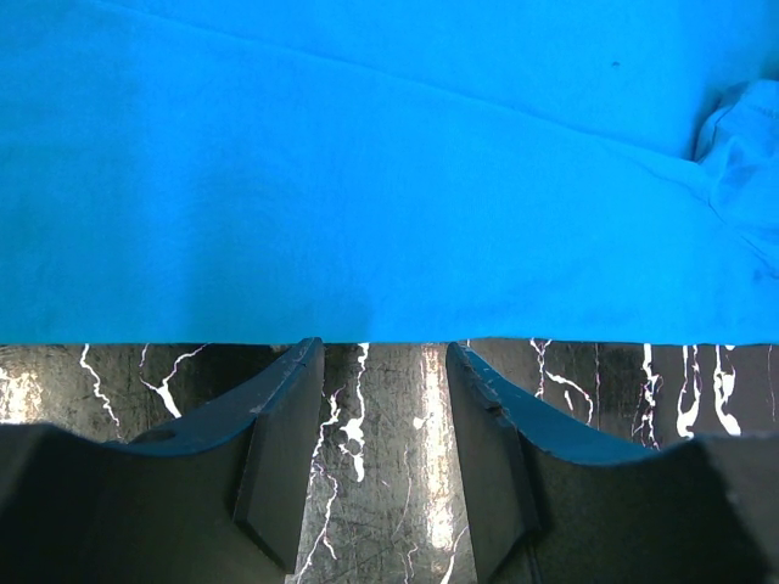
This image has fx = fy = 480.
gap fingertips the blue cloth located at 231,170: 0.096 m.
